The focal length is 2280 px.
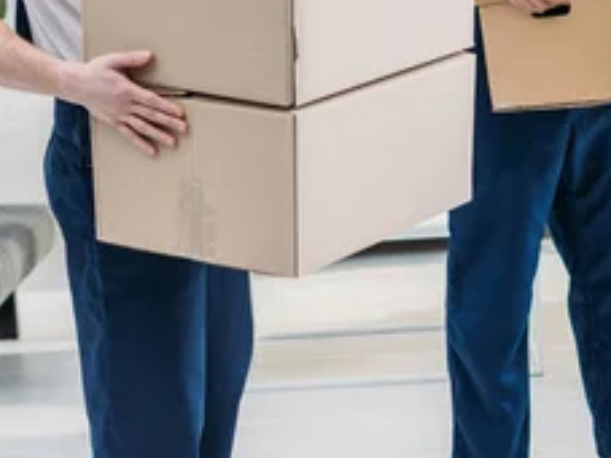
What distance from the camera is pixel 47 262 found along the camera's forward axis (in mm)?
6310

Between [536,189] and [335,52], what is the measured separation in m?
0.95

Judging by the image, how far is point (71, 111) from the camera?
2.89m

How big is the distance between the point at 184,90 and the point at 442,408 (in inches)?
77.5

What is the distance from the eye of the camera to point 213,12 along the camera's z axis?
2.62 metres

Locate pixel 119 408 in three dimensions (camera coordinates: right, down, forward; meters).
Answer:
(-0.24, 0.23, 2.94)

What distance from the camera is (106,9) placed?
8.94 feet

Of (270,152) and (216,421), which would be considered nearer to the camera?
(270,152)

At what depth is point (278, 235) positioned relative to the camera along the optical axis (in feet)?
8.68

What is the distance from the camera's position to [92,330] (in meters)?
2.94

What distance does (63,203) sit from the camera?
2.92m

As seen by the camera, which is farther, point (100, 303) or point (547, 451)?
point (547, 451)

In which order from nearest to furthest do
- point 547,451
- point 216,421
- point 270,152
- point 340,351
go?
1. point 270,152
2. point 216,421
3. point 547,451
4. point 340,351

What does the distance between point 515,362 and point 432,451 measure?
2.03ft

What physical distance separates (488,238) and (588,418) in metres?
0.94

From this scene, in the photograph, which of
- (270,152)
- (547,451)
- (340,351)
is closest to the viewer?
(270,152)

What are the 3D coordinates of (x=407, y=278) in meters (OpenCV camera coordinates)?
(0.27, 0.13, 5.93)

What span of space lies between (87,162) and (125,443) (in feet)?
1.21

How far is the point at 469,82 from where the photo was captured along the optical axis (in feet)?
9.72

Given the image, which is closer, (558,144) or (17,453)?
(558,144)

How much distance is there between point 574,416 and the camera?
4.43 metres

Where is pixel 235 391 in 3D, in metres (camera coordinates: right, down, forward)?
(-0.10, 0.23, 3.16)

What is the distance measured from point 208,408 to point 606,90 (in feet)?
2.51
